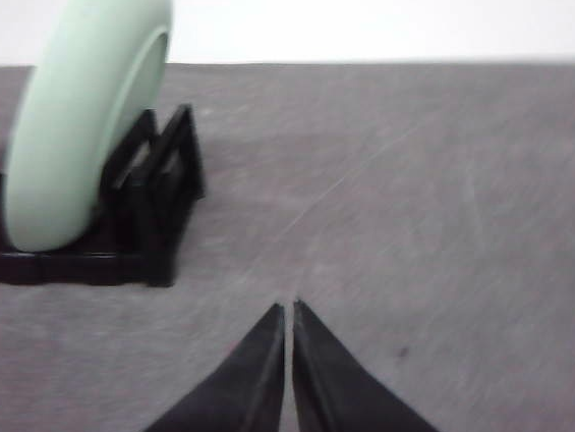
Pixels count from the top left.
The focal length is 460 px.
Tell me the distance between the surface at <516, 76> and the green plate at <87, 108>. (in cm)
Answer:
57.5 cm
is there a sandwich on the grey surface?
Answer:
no, there's no sandwich on it.
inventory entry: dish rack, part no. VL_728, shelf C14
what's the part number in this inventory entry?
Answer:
VL_728
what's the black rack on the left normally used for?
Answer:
holding dishes upright
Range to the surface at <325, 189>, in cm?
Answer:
39.0 cm
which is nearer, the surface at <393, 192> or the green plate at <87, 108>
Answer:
the green plate at <87, 108>
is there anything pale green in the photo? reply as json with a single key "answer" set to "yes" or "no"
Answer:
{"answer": "yes"}
